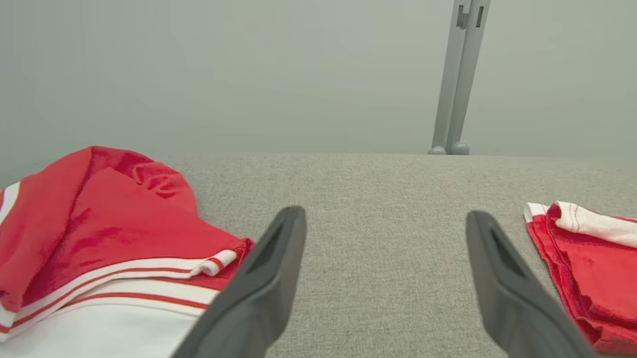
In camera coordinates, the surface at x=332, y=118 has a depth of 0.719 m.
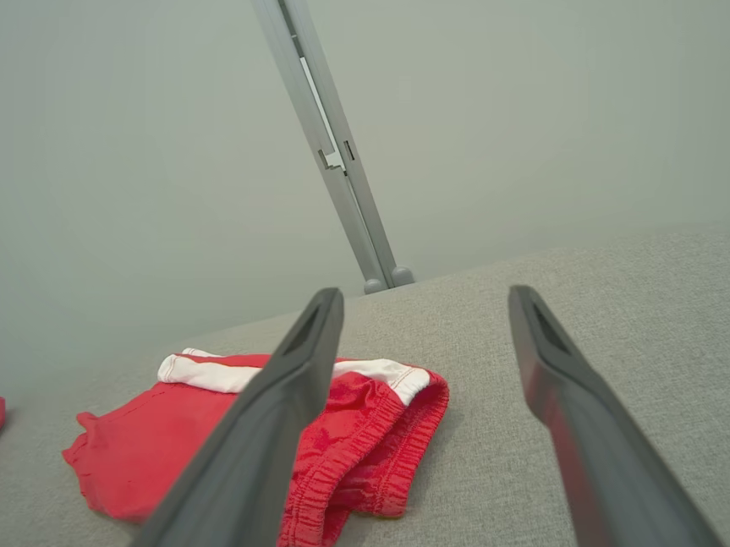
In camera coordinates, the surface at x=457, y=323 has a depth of 0.362 m.
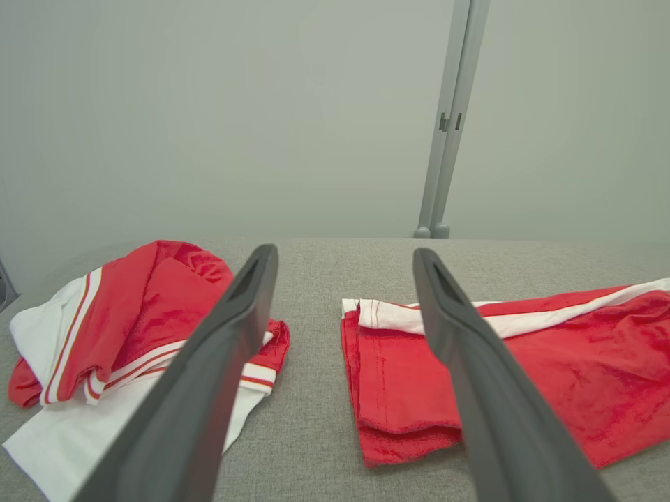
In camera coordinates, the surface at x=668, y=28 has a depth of 0.629 m.
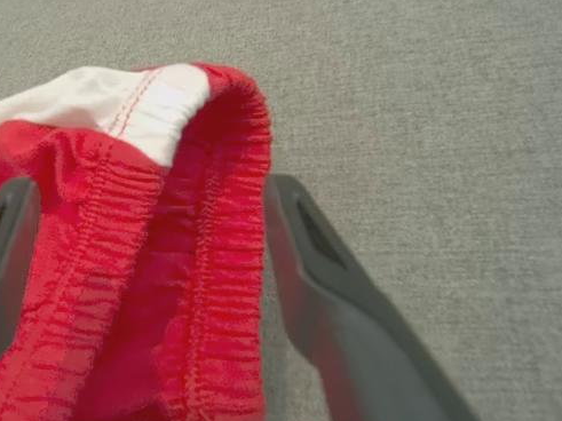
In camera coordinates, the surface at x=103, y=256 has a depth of 0.118 m.
